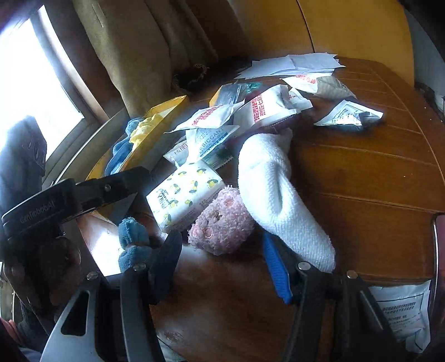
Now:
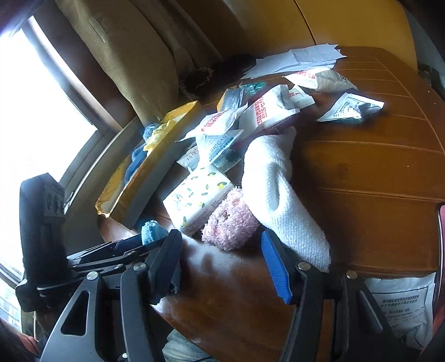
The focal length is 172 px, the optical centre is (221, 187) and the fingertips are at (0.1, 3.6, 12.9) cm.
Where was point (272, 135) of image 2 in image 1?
[270, 133]
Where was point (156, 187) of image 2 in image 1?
[140, 182]
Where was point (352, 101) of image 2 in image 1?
[350, 109]
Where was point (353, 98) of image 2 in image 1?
[351, 106]
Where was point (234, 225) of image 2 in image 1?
[227, 227]
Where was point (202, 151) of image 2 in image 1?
[191, 146]
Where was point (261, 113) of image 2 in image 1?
[259, 110]
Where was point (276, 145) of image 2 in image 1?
[275, 144]
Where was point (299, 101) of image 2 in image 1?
[297, 103]
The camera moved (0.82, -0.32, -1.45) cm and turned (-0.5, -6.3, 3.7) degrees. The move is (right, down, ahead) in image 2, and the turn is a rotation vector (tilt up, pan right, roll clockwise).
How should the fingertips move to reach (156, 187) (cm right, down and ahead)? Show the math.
In image 1: (140, 182)
Lens distortion: small
With the camera's turn undone = (140, 182) rotated by (0.5, 6.3, -3.7) degrees = (162, 185)
Shift in x = 162 − 156 = 6 px, too small to triangulate
Depth ≈ 26.9 cm
Right of the camera ≈ -10.8 cm
Down from the camera ≈ -0.1 cm
Offset = (right, down, depth) − fingertips = (-10.8, -0.1, 26.9) − (0.1, 3.6, 12.9) = (-10.9, -3.7, 14.0) cm
Would the fingertips close on that exact spot? no
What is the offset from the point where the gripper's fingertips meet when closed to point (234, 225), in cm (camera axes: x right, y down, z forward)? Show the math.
In image 1: (227, 227)
Lens distortion: small
With the camera's turn undone = (227, 227) rotated by (0.5, 6.3, -3.7) degrees = (249, 225)
Shift in x = 249 − 234 = 15 px
Pixels from centre = 249 − 221 = 28 px
Depth = (focal length × move right − pixels from centre × move ahead) / shift = (172 × 0.82 − 28 × (-1.45)) / 15 = (141.04 − (-40.6)) / 15 = 181.64 / 15 = 12.1 cm
Right of the camera = (x − centre x) × depth / focal length = (234 − 221) × 12.1 / 172 = 0.9 cm
Down from the camera = (y − centre y) × depth / focal length = (225 − 187) × 12.1 / 172 = 2.7 cm
Offset = (right, down, depth) − fingertips = (0.9, 2.7, 12.1) − (0.1, 3.6, 12.9) = (0.8, -0.9, -0.8) cm
Would the fingertips close on that exact spot? maybe
